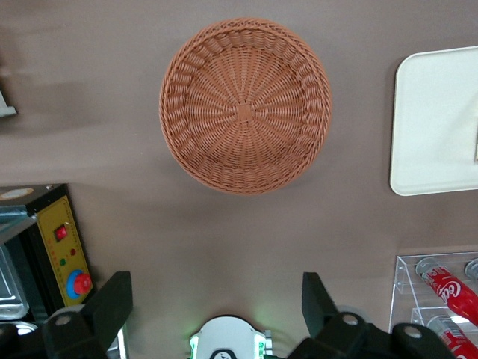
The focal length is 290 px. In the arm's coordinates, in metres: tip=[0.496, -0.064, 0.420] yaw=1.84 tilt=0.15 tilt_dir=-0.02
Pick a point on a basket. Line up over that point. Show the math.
Basket: at (245, 105)
Going straight down, the gripper lands at: (242, 146)
Error right in the image: about 0.006 m
Error up in the image: about 0.075 m
Image right, in the arm's axes = (cos(yaw), sin(yaw)) = (cos(1.84), sin(1.84)) = (-0.266, 0.964)
Image up, in the arm's axes = (-sin(yaw), cos(yaw)) = (-0.964, -0.266)
Move = error right * image right + error up * image up = 0.006 * (-0.266, 0.964) + 0.075 * (-0.964, -0.266) = (-0.074, -0.014) m
New position = tip + move = (0.496, -0.064) + (-0.074, -0.014) = (0.422, -0.078) m
Distance to move = sqrt((-0.074)^2 + (-0.014)^2) = 0.075 m
Lined up to begin with (within 0.02 m)? 0.075 >= 0.02, so no
